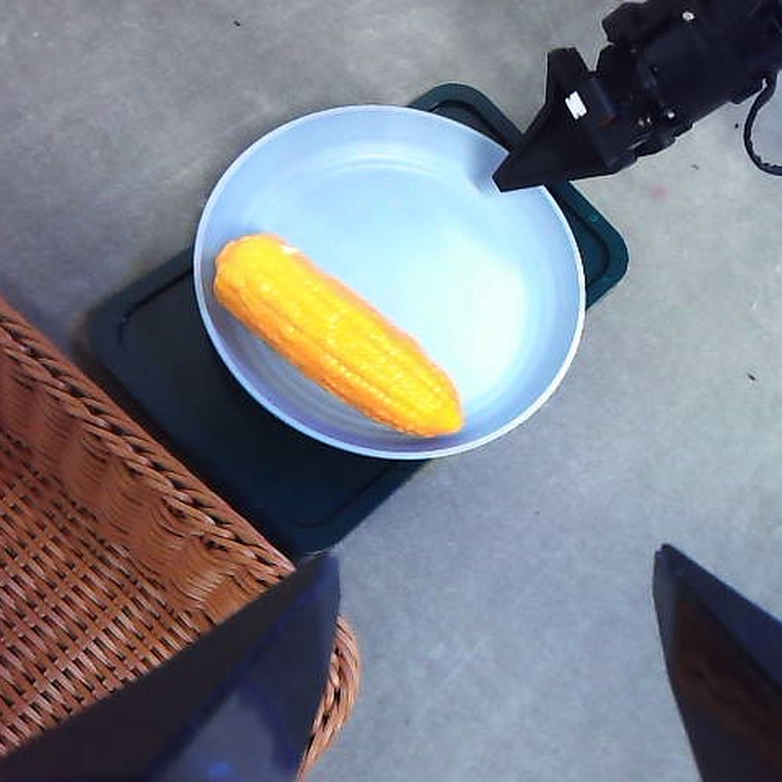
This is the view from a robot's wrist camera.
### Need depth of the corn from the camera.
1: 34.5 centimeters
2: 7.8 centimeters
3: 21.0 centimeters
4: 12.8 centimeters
1

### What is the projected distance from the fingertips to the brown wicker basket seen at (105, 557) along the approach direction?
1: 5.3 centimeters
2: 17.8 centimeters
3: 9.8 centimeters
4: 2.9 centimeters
2

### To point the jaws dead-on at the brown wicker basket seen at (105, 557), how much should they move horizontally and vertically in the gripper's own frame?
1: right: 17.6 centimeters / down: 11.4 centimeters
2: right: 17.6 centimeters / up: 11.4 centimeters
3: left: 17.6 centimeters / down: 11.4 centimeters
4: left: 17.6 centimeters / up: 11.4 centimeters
3

